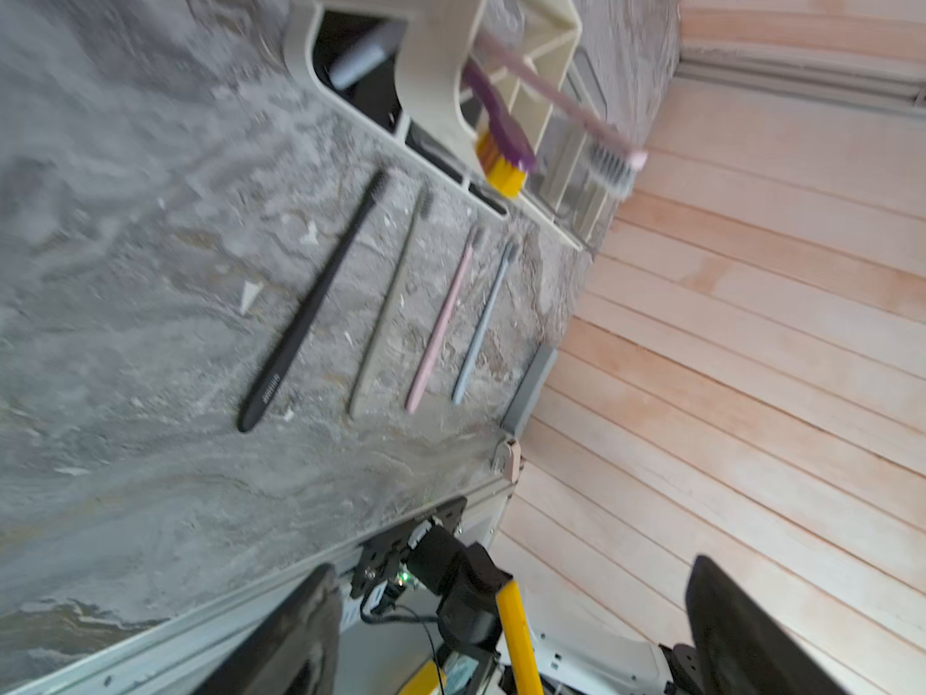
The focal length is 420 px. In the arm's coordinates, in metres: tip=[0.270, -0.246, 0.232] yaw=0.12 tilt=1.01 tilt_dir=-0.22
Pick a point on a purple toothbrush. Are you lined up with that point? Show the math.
Purple toothbrush: at (504, 138)
Spot straight below the gripper: (99, 263)
Error right in the image ≈ 0.085 m
Error up in the image ≈ 0.052 m
Image right, in the arm's axes = (cos(yaw), sin(yaw)) = (cos(0.12), sin(0.12)) = (0.993, 0.120)
Image up, in the arm's axes = (-sin(yaw), cos(yaw)) = (-0.120, 0.993)
Move = error right × image right + error up × image up = 0.085 × (0.993, 0.120) + 0.052 × (-0.120, 0.993) = (0.078, 0.062) m
Goal = tip + move = (0.270, -0.246) + (0.078, 0.062) = (0.348, -0.184) m
Distance to move = √(0.078² + 0.062²) = 0.100 m
Lined up (within 0.02 m)? 0.100 ≥ 0.02, so no
